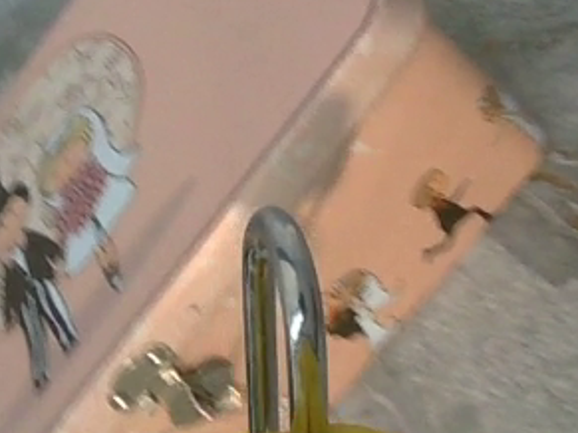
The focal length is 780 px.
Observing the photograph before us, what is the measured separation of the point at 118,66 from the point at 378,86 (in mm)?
112

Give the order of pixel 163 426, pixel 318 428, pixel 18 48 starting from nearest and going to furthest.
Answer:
1. pixel 318 428
2. pixel 163 426
3. pixel 18 48

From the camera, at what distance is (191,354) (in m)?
0.213

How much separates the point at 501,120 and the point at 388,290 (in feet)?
0.201

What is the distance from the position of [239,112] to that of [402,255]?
0.066 metres

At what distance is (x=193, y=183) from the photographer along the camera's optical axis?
20.8cm

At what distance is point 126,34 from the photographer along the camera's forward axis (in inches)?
10.66

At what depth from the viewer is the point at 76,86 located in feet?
0.929

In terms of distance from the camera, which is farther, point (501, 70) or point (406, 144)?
point (501, 70)

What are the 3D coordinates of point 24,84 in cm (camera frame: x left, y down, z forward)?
(11.0, -5.5, 32.1)

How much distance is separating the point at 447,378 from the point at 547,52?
0.110 metres

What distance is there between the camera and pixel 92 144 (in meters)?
0.257

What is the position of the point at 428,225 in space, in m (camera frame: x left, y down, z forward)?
(-0.041, 0.002, 0.229)

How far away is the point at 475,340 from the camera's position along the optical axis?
0.230m

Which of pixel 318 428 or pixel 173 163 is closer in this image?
pixel 318 428

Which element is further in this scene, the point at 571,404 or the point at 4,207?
the point at 4,207

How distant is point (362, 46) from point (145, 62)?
95 millimetres

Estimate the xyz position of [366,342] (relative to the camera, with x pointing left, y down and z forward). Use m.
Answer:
(-0.025, 0.040, 0.247)

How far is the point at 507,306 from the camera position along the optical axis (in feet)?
0.745

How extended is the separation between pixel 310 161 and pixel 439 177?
1.76 inches

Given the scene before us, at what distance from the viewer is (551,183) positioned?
0.232 m

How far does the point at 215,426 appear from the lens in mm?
234

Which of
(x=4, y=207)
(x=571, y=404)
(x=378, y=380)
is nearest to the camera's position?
(x=571, y=404)
